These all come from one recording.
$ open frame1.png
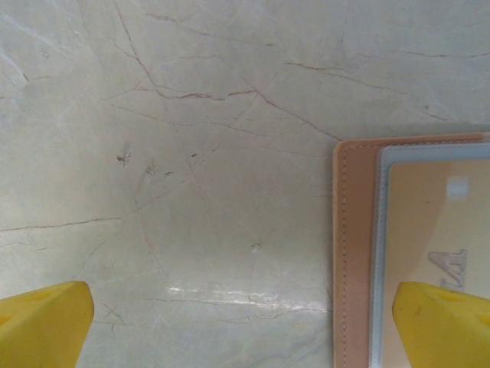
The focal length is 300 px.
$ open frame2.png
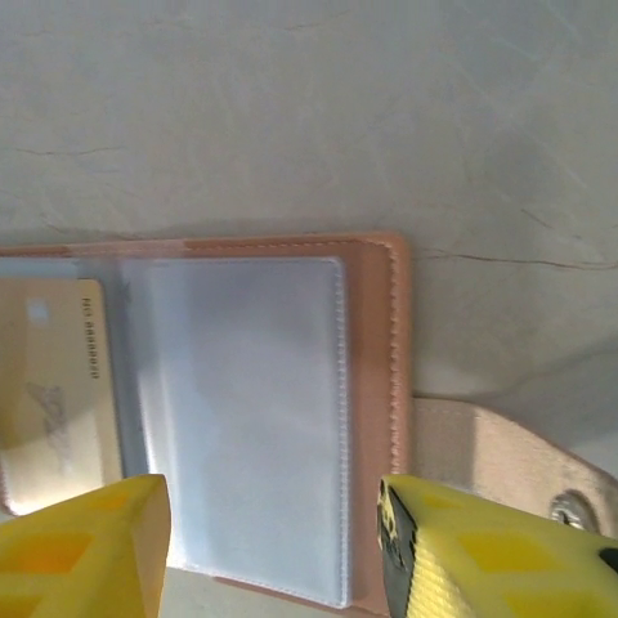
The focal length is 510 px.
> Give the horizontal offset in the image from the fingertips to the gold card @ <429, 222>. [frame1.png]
Right by 76 millimetres
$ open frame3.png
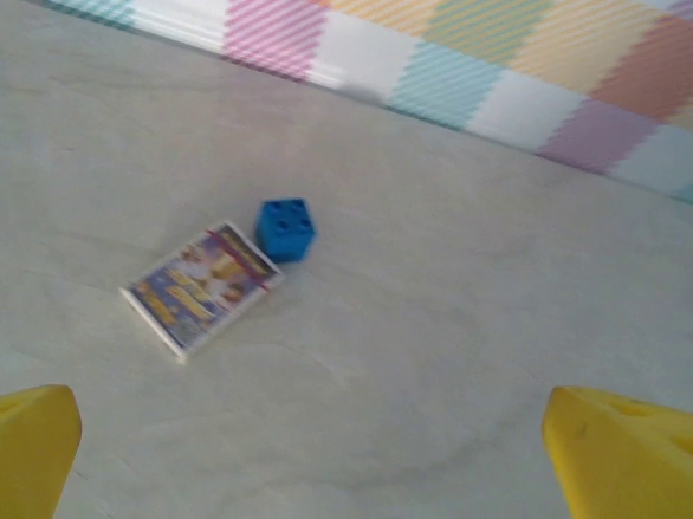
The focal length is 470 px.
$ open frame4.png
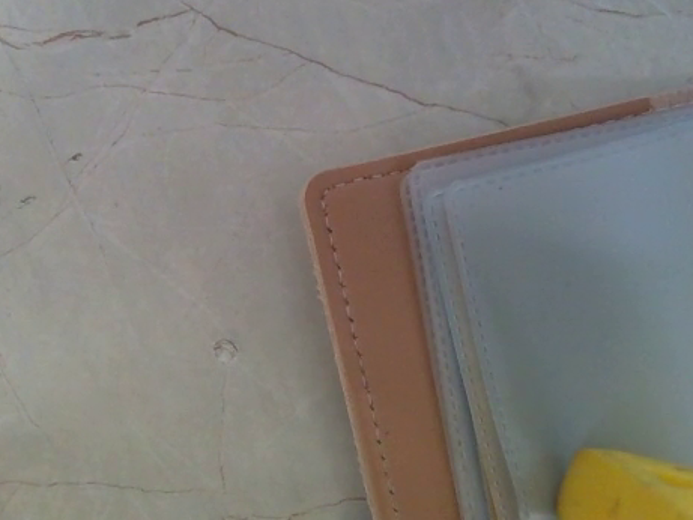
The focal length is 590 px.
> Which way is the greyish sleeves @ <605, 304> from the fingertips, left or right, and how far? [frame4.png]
Right by 53 millimetres
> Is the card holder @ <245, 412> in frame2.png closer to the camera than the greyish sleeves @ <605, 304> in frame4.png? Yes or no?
No
